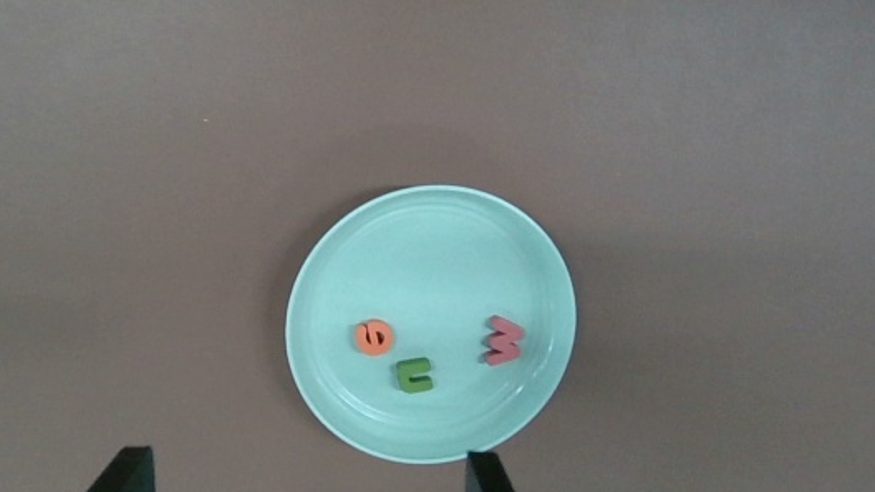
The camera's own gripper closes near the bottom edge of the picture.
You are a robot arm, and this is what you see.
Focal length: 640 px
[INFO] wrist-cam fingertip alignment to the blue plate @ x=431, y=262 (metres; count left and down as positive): [-0.065, -0.012]
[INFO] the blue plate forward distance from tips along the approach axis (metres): 0.282
